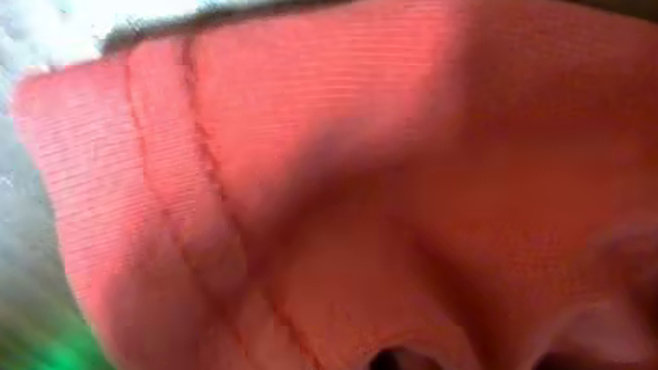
I'd like the distance from the camera to the spot at pixel (x=137, y=144).
[1] 651 mm
[2] 315 mm
[3] 73 mm
[4] 152 mm
3
How far away from the viewer does the spot at pixel (x=544, y=321) sit?
[1] 112 mm
[2] 175 mm
[3] 71 mm
[4] 274 mm
3
The spot at pixel (x=54, y=26) — depth?
[1] 38 mm
[2] 21 mm
[3] 70 mm
3
Is the separation between the sleeve near (x=370, y=188) and the camera under 110 mm?
[1] Yes
[2] No
1
Would you say the spot at pixel (x=557, y=62) lies more than 30 mm from where the camera is?
[1] Yes
[2] No
1
Range to the spot at pixel (x=95, y=142)?
[1] 177 mm
[2] 74 mm
[3] 114 mm
2
Has the spot at pixel (x=499, y=33) got more than 120 mm of space between it and the camera?
[1] Yes
[2] No
2
